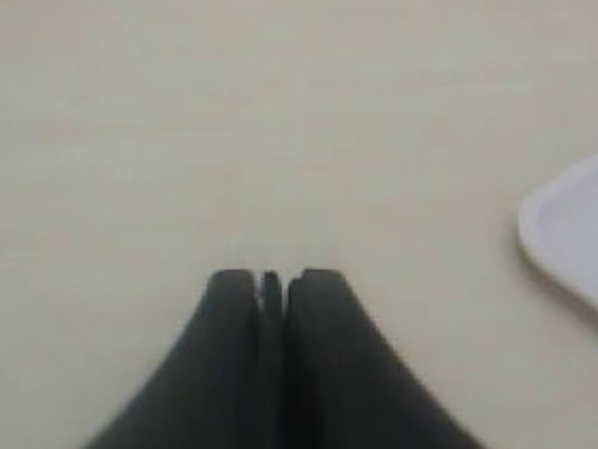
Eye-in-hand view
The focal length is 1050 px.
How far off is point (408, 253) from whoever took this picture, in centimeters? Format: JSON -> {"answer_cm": 38.8}
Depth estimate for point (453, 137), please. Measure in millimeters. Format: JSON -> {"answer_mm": 441}
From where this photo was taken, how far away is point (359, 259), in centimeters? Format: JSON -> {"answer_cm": 38.7}
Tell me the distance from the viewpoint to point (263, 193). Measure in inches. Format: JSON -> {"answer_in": 16.4}
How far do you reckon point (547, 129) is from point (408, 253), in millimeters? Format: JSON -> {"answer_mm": 100}
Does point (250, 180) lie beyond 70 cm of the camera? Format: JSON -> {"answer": false}
